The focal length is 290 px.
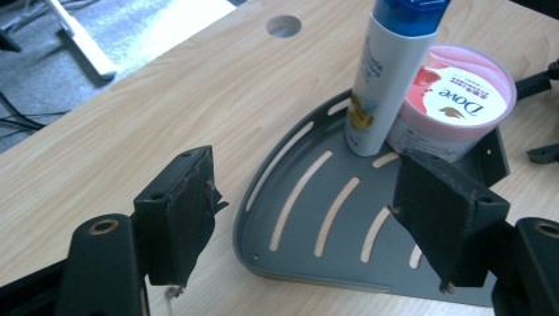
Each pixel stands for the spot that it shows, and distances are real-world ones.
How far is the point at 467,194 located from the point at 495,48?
1.295ft

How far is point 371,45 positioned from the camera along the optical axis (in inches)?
7.77

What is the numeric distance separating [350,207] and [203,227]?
0.670 ft

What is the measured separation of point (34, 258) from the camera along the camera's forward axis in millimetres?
268

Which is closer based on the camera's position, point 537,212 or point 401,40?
point 401,40

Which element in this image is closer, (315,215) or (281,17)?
(315,215)

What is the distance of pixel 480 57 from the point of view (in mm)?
257

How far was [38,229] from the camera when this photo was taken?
0.925 feet

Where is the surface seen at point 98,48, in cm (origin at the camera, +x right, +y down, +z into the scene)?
(-82.4, -50.2, 128.9)

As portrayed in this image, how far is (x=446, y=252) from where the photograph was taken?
0.077m

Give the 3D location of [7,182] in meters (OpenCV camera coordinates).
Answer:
(-0.298, 0.026, 0.311)

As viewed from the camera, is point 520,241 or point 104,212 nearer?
point 520,241

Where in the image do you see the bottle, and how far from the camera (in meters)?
[388, 73], 0.195 meters

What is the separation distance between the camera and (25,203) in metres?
0.297

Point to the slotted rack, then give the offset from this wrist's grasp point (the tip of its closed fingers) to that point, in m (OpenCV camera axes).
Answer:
(317, 217), offset (0.025, 0.048, 0.156)

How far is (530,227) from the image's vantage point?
6.3 centimetres

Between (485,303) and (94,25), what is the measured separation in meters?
1.796

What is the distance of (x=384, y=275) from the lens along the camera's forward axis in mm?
242

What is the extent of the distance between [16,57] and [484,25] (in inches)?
72.68
